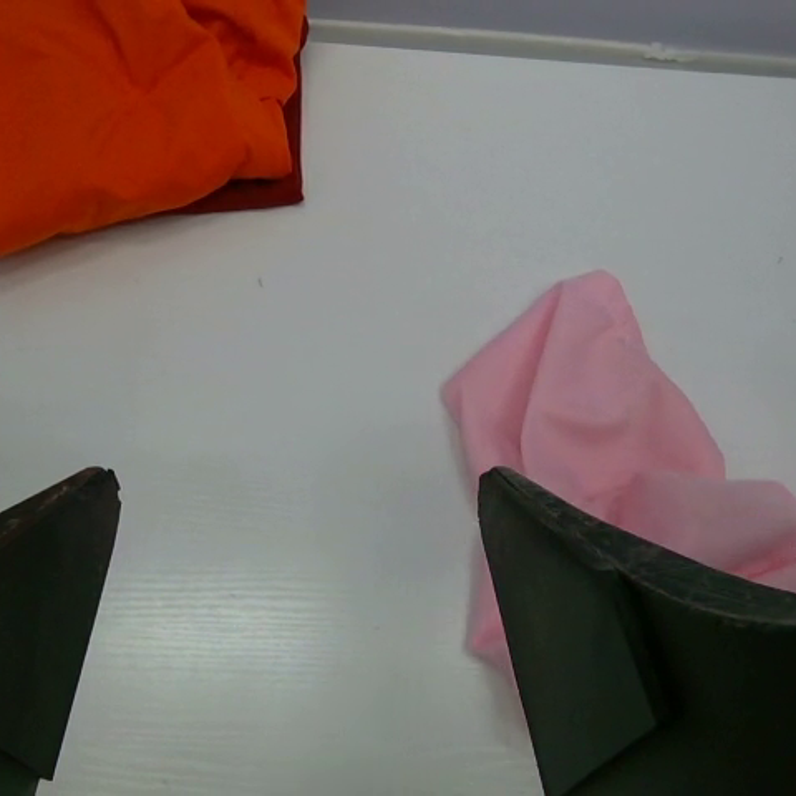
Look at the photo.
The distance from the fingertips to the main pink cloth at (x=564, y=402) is 28.6 centimetres.
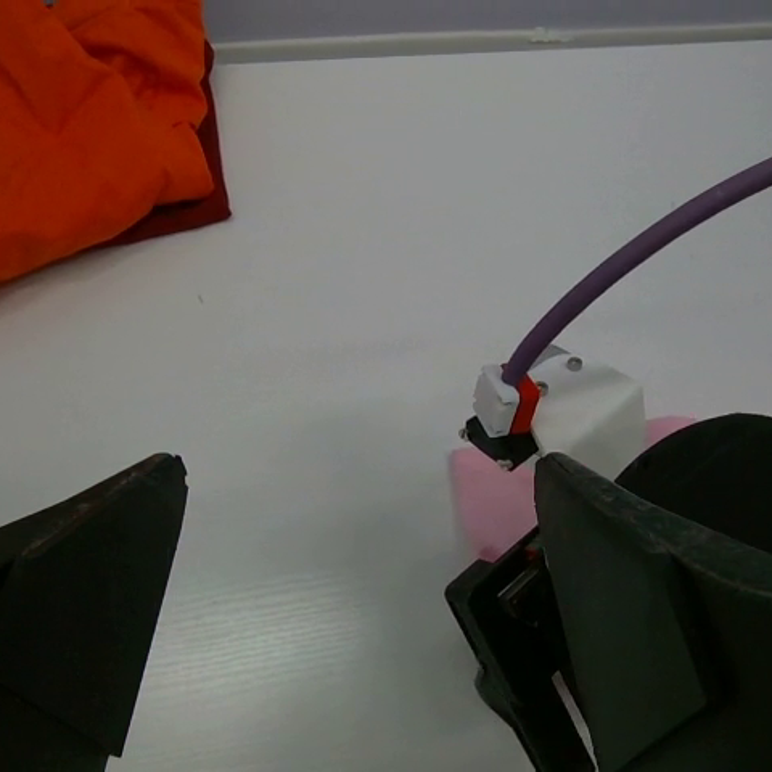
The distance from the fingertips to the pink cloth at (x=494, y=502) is 24.0 centimetres.
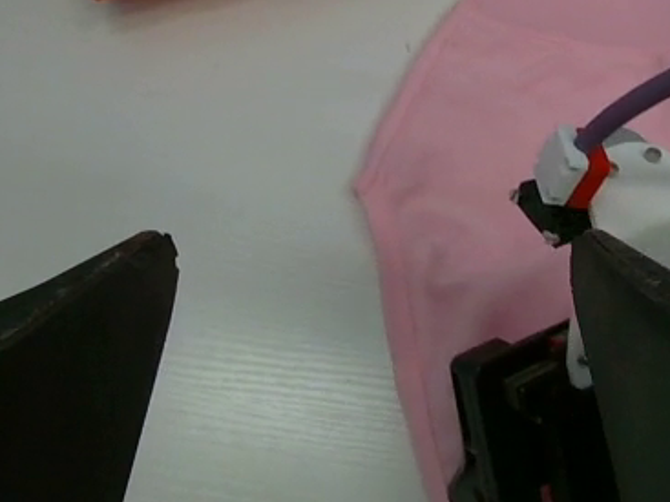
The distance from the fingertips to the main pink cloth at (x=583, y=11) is 34.7 centimetres.
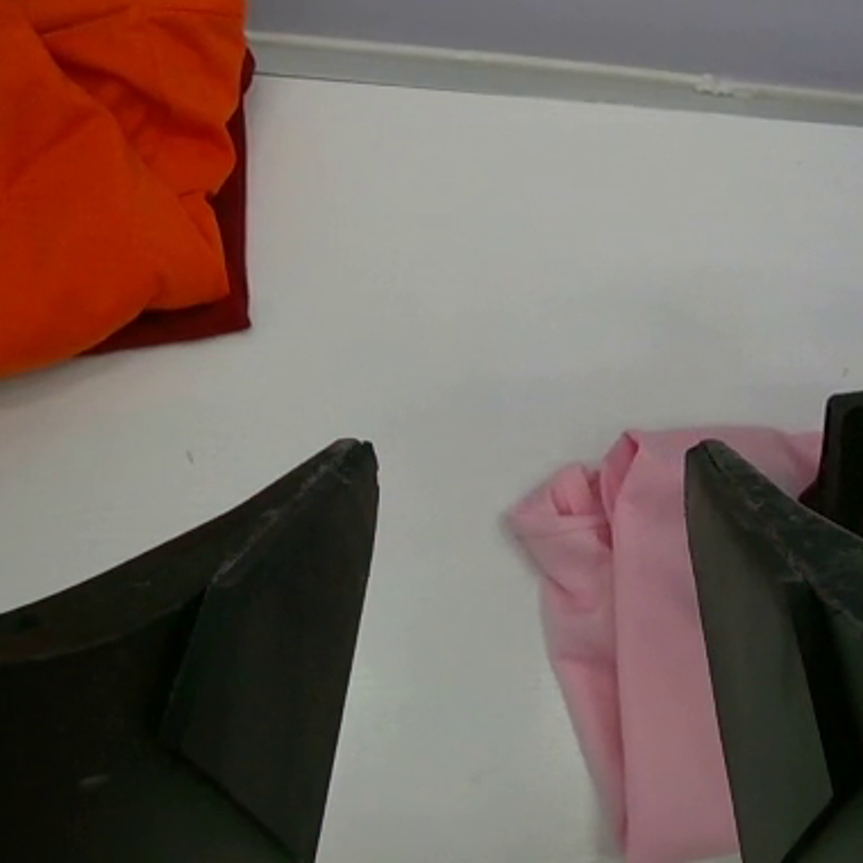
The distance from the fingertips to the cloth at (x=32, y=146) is 38.6 centimetres.
